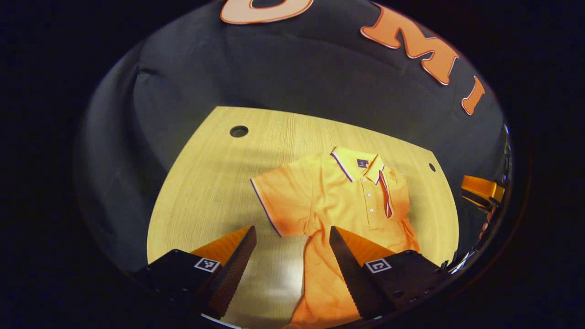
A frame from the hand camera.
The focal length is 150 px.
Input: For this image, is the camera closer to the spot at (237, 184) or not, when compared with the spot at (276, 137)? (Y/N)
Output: Y.
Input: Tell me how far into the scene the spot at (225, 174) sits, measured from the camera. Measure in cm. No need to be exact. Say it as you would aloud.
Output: Thirty-two centimetres.
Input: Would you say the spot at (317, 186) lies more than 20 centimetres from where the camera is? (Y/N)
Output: Y.
